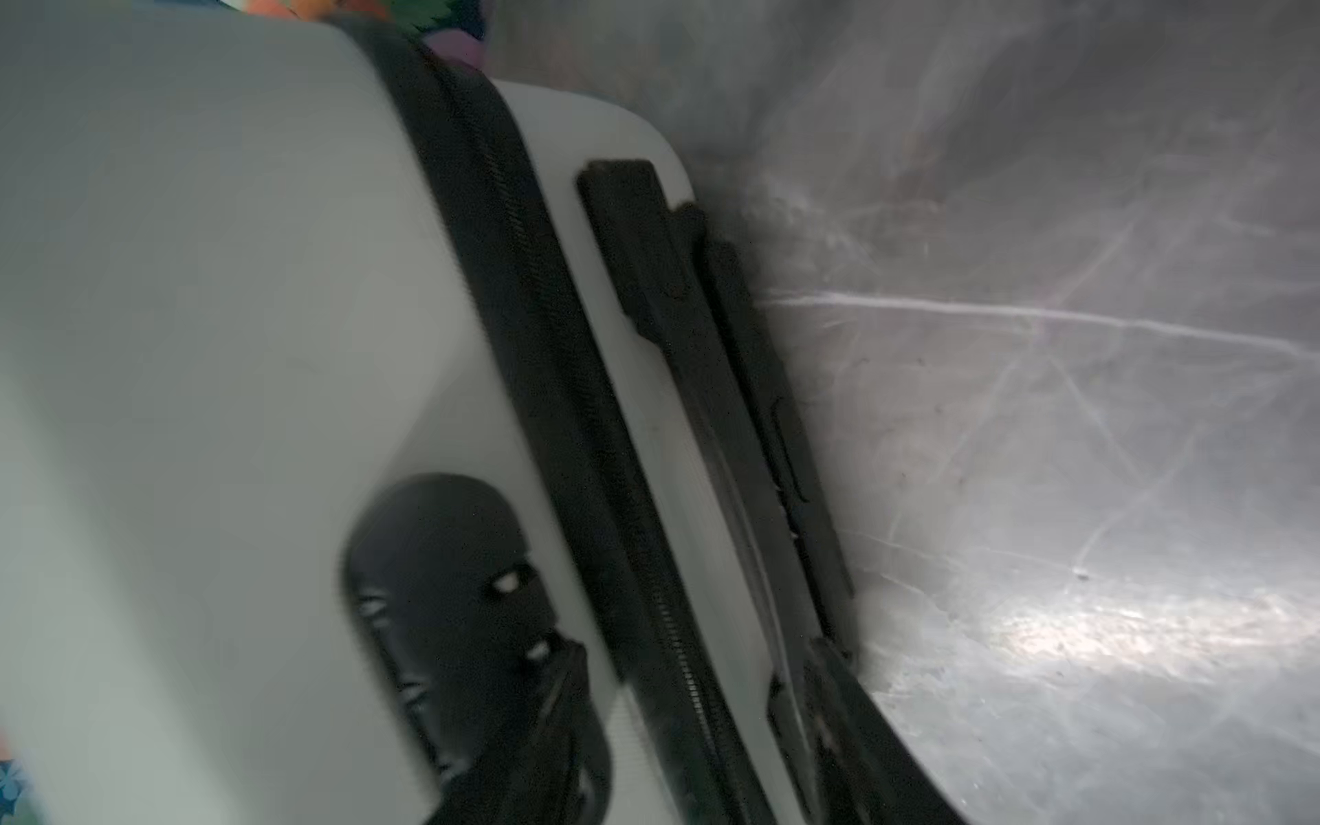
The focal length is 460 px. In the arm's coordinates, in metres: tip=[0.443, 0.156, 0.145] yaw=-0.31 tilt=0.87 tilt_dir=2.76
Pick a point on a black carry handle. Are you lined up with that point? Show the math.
Black carry handle: pixel (728, 388)
Going straight down, the gripper lands at: (936, 457)
Offset right in the image ≈ -0.045 m
Offset up in the image ≈ 0.028 m
Image right, in the arm's axes = (cos(yaw), sin(yaw)) = (cos(-0.31), sin(-0.31)) = (0.952, -0.305)
Image up, in the arm's axes = (-sin(yaw), cos(yaw)) = (0.305, 0.952)
Move = offset right × image right + offset up × image up = -0.045 × (0.952, -0.305) + 0.028 × (0.305, 0.952) = (-0.034, 0.040) m
New position = tip + move = (0.443, 0.156) + (-0.034, 0.040) = (0.409, 0.196) m
Length of the move = √((-0.034)² + 0.040²) = 0.052 m
Lined up (within 0.02 m)? 0.052 ≥ 0.02, so no
